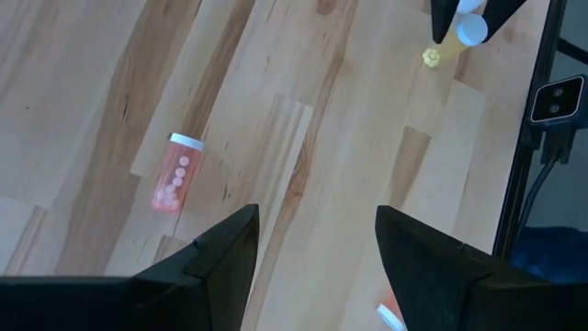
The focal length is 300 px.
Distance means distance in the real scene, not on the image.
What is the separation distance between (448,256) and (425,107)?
0.276m

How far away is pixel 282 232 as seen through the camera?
272 mm

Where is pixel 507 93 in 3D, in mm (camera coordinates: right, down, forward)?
(239, -84, 332)

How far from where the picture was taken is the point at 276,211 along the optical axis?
27.2 cm

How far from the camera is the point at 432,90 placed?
0.314 meters

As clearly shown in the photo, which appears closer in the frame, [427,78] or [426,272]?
[426,272]

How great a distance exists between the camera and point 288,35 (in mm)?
289

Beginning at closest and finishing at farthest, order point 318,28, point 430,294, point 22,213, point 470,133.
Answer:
point 430,294 < point 22,213 < point 318,28 < point 470,133

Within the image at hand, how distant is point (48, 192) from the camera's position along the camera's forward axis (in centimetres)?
23.9

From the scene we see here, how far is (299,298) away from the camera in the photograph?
0.888 feet

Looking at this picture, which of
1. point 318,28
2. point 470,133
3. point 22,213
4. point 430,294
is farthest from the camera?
point 470,133

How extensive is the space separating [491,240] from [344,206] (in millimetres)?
169

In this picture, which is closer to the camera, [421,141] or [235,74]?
[235,74]

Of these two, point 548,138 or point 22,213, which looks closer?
point 22,213

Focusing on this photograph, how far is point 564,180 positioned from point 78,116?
0.482 m

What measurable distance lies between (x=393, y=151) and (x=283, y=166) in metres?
0.113

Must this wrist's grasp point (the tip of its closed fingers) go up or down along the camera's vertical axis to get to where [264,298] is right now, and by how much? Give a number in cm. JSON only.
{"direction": "down", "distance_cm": 9.7}

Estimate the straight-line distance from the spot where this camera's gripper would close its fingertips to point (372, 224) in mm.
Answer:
194

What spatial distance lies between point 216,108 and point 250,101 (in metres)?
0.032

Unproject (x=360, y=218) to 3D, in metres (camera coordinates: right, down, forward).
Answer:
(0.062, 0.048, 0.287)

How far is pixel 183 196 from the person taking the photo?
255 mm

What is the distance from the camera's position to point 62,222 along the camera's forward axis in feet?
0.787

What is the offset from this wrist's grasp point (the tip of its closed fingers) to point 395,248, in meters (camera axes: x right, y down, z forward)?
(0.020, 0.005, -0.019)

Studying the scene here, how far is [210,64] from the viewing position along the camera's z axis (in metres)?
0.272

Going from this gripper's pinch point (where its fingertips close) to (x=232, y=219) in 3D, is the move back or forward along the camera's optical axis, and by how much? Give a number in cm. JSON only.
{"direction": "back", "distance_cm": 1.9}

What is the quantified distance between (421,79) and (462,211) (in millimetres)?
145

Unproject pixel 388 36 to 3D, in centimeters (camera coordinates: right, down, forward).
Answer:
(9.6, -13.8, 30.9)
